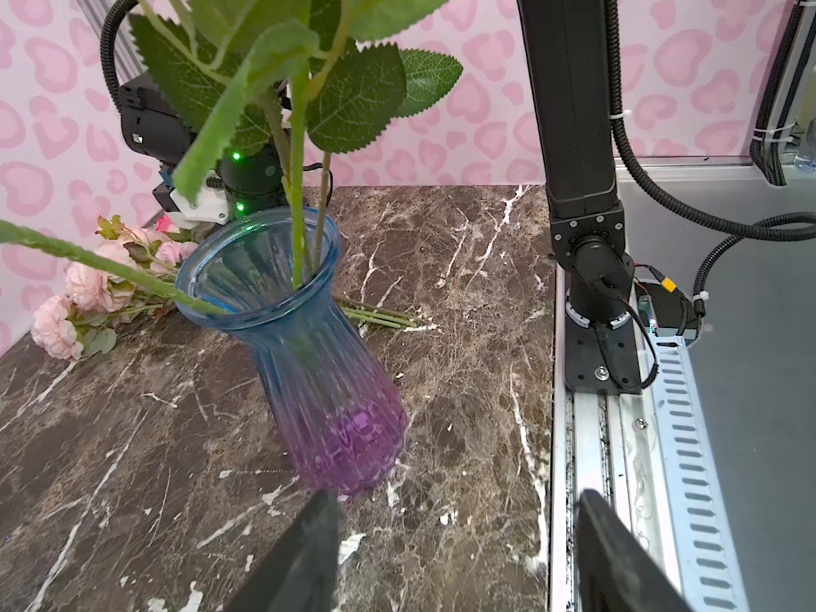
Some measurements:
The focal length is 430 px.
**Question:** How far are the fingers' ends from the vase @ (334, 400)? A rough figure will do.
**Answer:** About 0.24 m straight-line.

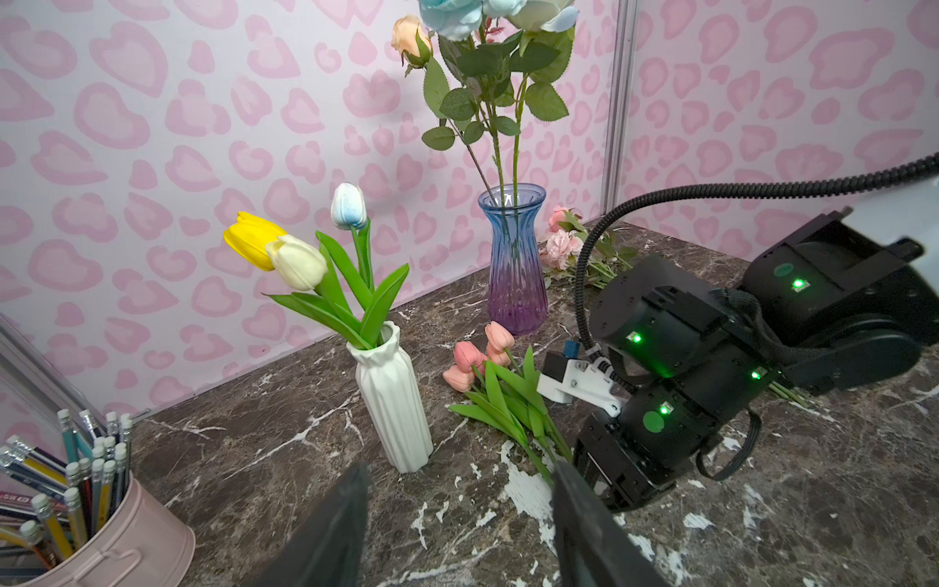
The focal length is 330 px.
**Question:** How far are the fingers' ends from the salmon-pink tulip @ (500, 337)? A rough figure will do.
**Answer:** About 0.39 m straight-line.

